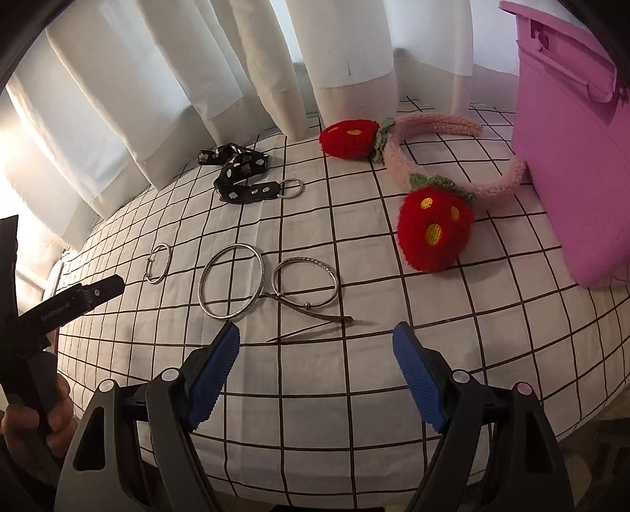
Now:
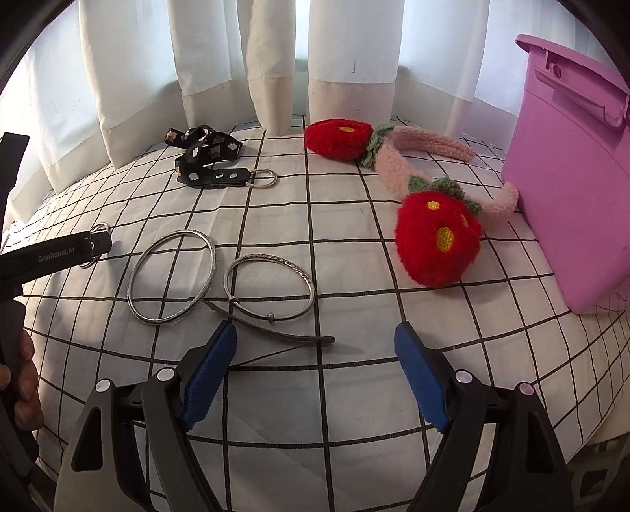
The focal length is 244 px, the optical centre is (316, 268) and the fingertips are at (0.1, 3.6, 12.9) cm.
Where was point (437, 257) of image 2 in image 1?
[428, 249]
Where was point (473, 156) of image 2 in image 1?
[482, 130]
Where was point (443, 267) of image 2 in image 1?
[435, 257]
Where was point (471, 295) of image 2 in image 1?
[468, 274]
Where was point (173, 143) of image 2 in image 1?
[207, 163]
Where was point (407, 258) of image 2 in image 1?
[406, 251]
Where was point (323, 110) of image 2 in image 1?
[331, 112]
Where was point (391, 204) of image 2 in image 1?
[399, 197]
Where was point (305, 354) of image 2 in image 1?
[334, 328]
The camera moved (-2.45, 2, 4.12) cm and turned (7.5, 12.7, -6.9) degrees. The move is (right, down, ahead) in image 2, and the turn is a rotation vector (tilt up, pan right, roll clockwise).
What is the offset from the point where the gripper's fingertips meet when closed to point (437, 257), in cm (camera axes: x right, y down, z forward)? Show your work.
Match in image 1: (428, 249)
Lens distortion: small
Corrected for the turn = (428, 249) rotated by (-7.5, -12.7, 6.9) degrees = (367, 291)
Disparity in x = 367 - 437 = -70 px
Pixels from centre = 367 - 316 = 51 px
Depth = (focal length · move right - pixels from centre · move ahead) / disparity = (244 · (-2.45) - 51 · 4.12) / (-70) = (-597.8 - 210.12) / (-70) = -807.92 / (-70) = 11.5 cm
Right of the camera ≈ 6.3 cm
Down from the camera ≈ -0.5 cm
Offset = (right, down, depth) - fingertips = (6.3, -0.5, 11.5) - (0.1, 3.6, 12.9) = (6.2, -4.1, -1.4) cm
Between the fingers? no
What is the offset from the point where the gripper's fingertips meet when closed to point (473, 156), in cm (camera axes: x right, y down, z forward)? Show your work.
Match in image 1: (482, 130)
Lens distortion: too large to triangulate
Estimated depth ≈ 22.0 cm
Right of the camera ≈ 18.6 cm
Down from the camera ≈ -13.1 cm
Offset = (right, down, depth) - fingertips = (18.6, -13.1, 22.0) - (0.1, 3.6, 12.9) = (18.5, -16.7, 9.1) cm
Between the fingers? no
